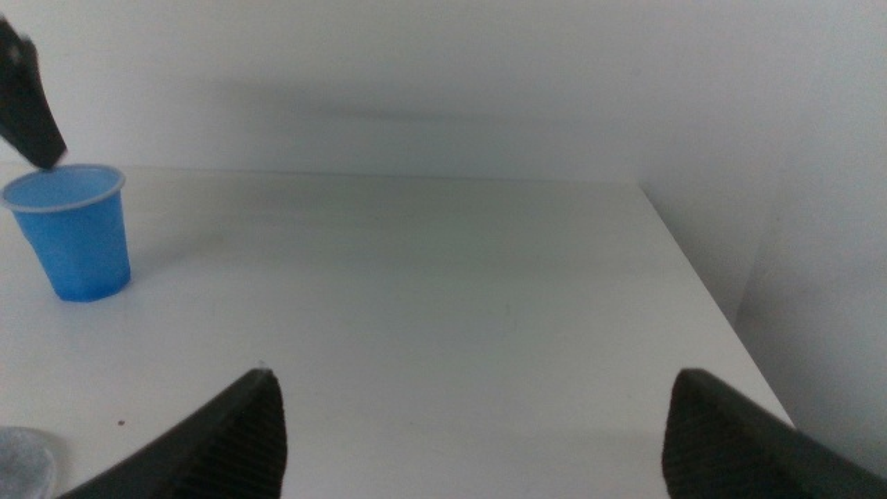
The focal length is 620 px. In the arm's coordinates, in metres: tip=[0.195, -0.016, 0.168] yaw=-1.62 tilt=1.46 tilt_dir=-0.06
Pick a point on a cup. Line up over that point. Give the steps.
Cup: pixel (69, 228)
Spot straight below the gripper: below the picture
Error right in the picture ~ -0.238 m
Error up in the picture ~ 0.269 m
Picture right, in the arm's axes = (cos(yaw), sin(yaw)) = (cos(-1.62), sin(-1.62)) = (-0.049, -0.999)
Picture up, in the arm's axes = (-sin(yaw), cos(yaw)) = (0.999, -0.049)
Move = error right * picture right + error up * picture up = -0.238 * (-0.049, -0.999) + 0.269 * (0.999, -0.049) = (0.280, 0.225) m
Target = tip + move = (0.195, -0.016) + (0.280, 0.225) = (0.475, 0.209) m
Length of the move = sqrt(0.280**2 + 0.225**2) = 0.359 m
Lined up already (within 0.02 m)? 0.359 >= 0.02, so no
